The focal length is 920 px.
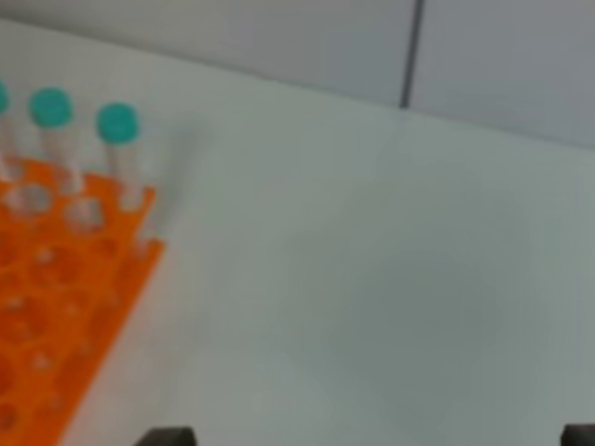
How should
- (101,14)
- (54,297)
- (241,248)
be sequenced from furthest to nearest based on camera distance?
(101,14) > (241,248) > (54,297)

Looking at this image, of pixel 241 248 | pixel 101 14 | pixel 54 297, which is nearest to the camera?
pixel 54 297

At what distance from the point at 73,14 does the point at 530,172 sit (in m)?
0.322

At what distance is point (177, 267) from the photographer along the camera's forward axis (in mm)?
529

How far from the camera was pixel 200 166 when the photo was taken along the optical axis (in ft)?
1.897

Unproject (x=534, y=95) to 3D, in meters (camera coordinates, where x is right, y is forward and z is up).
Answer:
(0.148, 0.576, 0.080)

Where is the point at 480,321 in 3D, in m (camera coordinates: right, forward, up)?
(0.102, 0.509, -0.055)

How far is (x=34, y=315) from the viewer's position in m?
0.460

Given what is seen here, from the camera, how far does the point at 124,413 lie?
1.547ft

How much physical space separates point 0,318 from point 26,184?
3.26 inches

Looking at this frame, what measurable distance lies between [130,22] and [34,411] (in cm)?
30.2

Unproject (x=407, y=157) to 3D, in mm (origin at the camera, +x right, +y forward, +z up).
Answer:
(70, 587, 42)

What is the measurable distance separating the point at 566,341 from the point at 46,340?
27.2 centimetres

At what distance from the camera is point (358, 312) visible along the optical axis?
1.680 ft

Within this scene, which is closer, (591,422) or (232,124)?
(591,422)

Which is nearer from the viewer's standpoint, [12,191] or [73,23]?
[12,191]

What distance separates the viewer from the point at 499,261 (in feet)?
1.762

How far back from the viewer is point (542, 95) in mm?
574

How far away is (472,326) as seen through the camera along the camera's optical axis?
0.508m

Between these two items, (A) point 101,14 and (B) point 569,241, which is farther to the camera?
(A) point 101,14

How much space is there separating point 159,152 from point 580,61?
10.31 inches

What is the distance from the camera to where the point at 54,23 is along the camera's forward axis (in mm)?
654

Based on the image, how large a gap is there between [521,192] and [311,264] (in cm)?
14.3
